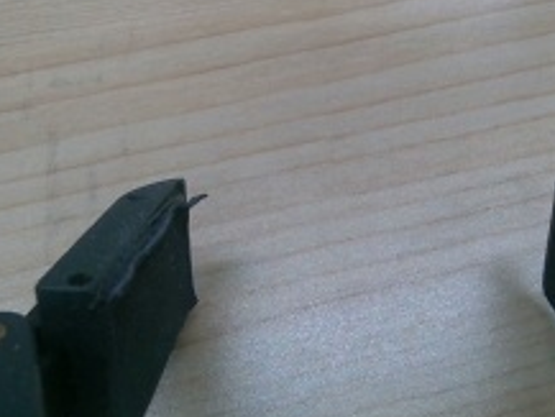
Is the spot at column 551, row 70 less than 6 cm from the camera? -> no
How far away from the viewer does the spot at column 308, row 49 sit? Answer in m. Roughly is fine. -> Depth: 0.14 m.
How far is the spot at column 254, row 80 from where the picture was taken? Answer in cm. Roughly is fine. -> Roughly 14 cm from the viewpoint.
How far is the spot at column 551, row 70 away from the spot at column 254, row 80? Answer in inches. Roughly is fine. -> Best guess: 3 in.
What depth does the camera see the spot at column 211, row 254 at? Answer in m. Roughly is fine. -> Around 0.12 m.
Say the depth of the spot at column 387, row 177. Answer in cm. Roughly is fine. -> The spot at column 387, row 177 sits about 13 cm away.
